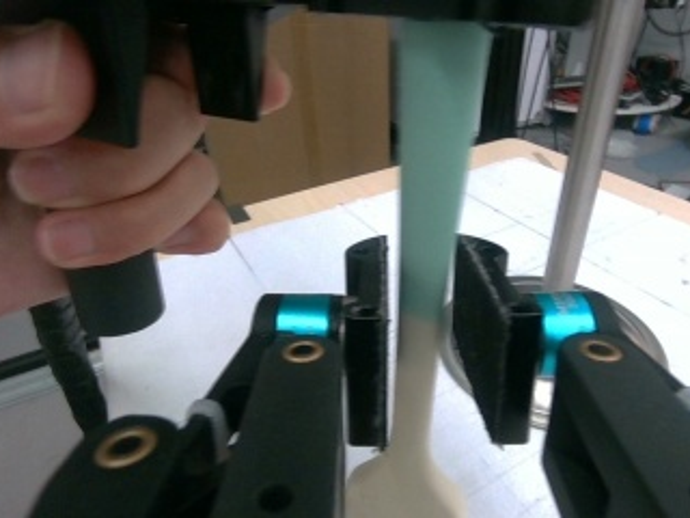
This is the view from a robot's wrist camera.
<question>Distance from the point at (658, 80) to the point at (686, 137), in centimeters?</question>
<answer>About 51.3 cm.</answer>
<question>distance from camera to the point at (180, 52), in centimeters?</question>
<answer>About 13.6 cm.</answer>
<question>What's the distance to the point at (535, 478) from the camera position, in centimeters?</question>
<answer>About 23.2 cm.</answer>
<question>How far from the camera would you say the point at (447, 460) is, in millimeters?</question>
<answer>About 245 mm.</answer>
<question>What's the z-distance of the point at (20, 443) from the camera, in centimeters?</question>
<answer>About 105.7 cm.</answer>
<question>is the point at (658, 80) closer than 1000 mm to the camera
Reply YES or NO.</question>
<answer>NO.</answer>
